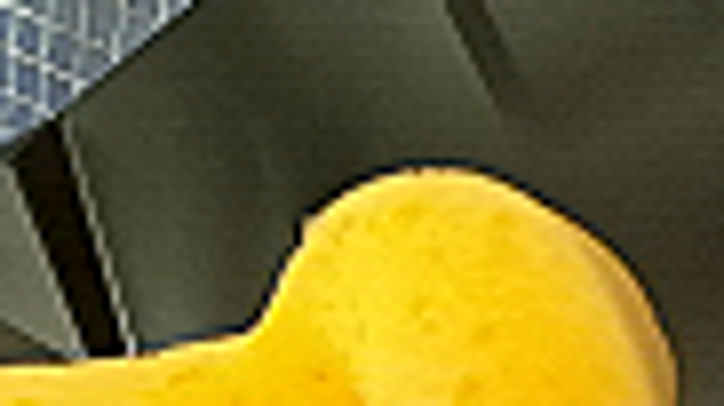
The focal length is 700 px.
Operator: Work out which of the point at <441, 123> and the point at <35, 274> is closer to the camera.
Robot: point at <441, 123>
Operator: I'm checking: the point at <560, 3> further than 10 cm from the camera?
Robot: yes
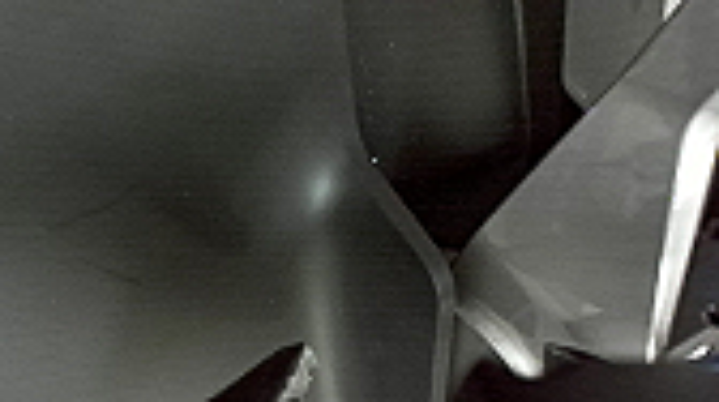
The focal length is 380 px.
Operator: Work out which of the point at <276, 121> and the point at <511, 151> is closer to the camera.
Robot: point at <276, 121>
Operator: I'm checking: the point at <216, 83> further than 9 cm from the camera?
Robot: yes
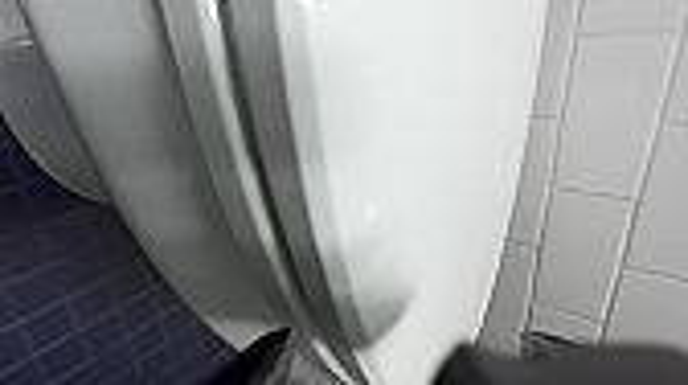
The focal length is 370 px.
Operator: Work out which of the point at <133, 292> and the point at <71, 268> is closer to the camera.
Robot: point at <71, 268>
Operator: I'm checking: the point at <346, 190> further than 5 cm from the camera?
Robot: yes
